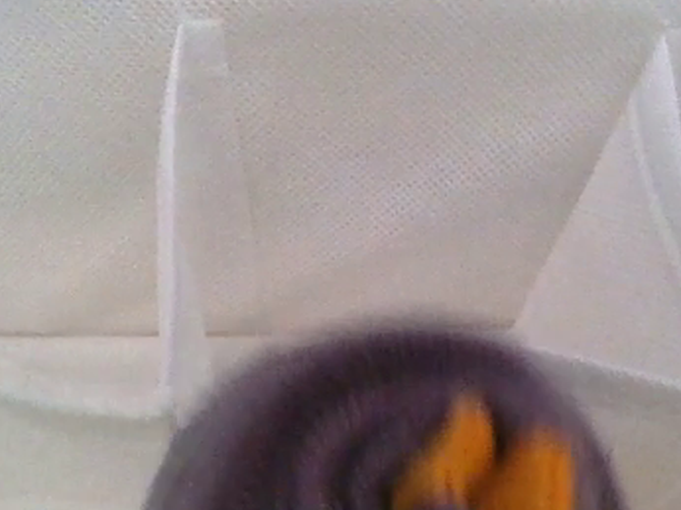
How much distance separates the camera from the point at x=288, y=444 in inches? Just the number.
3.2
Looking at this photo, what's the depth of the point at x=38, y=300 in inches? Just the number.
7.4
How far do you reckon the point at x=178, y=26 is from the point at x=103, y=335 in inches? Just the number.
3.6
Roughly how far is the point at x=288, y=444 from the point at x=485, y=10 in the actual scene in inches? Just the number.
3.4
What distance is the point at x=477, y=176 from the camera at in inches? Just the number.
6.1
